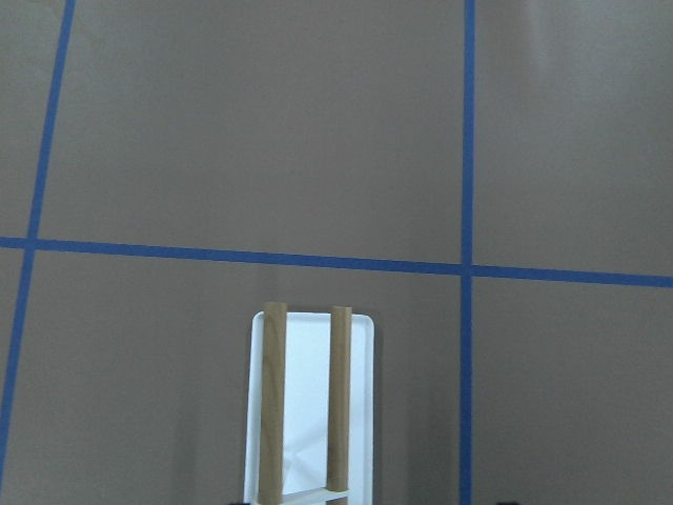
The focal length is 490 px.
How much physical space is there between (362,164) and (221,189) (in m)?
0.135

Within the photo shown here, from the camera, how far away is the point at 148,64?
1.581 ft

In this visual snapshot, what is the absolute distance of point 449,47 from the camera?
478mm

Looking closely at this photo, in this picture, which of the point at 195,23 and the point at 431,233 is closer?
the point at 431,233

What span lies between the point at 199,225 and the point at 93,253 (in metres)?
0.101

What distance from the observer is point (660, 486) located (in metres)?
0.408

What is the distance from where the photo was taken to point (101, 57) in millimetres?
484

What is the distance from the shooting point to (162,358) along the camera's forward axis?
435 mm

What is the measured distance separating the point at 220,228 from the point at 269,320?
0.175 meters

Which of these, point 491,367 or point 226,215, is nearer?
point 491,367

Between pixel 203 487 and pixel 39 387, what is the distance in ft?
0.562

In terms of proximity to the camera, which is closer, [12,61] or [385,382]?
[385,382]

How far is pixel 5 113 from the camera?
0.477m

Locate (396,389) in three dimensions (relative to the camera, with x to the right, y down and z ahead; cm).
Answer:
(5.2, 11.7, 42.6)

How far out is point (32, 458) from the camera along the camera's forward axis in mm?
423

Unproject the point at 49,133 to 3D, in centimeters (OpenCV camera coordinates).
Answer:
(-27.8, -11.8, 47.2)

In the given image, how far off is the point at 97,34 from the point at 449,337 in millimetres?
453

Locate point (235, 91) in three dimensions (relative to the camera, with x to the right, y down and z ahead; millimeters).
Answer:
(-99, -160, 475)

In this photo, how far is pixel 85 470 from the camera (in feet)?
1.380

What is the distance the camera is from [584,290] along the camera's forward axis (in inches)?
17.19

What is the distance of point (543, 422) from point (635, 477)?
0.087 metres
